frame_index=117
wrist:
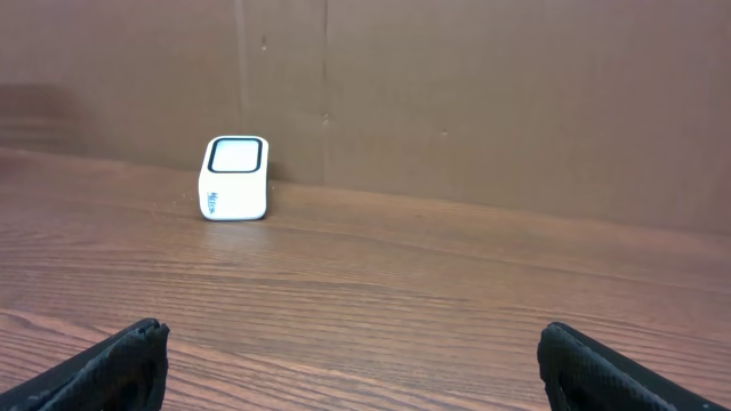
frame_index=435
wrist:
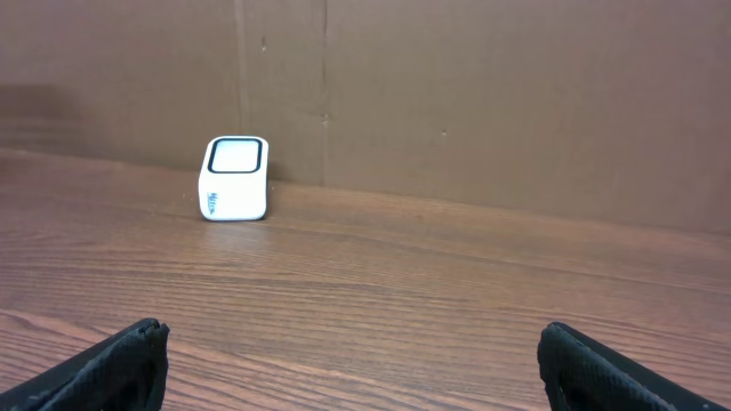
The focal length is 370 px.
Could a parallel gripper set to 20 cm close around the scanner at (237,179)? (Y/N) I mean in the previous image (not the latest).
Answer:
Y
